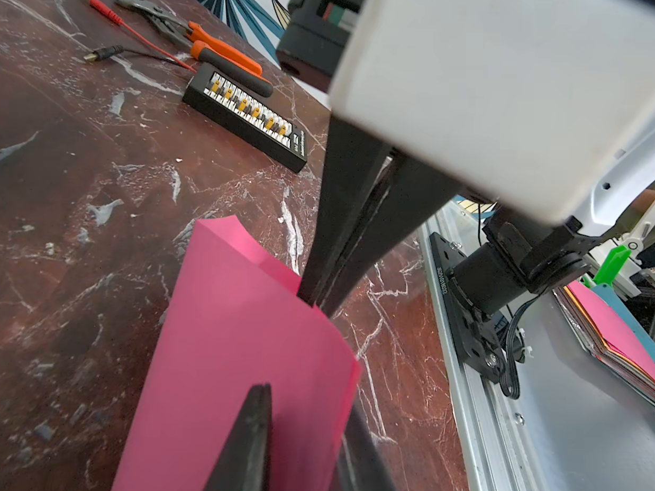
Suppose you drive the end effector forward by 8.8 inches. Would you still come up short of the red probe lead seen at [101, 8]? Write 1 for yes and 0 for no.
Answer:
1
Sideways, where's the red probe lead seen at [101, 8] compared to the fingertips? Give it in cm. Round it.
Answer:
20 to the left
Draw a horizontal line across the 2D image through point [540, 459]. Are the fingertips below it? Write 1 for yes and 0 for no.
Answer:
0
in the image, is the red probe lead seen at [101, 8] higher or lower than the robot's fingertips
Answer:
higher
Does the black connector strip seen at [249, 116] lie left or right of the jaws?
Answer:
left
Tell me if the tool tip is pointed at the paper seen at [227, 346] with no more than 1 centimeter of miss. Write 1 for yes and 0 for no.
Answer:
0
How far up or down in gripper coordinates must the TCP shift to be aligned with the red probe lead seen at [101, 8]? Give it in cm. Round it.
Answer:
8 up
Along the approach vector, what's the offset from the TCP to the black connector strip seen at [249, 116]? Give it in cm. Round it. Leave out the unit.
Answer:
32
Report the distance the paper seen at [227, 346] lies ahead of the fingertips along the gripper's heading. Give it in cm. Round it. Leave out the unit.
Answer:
2
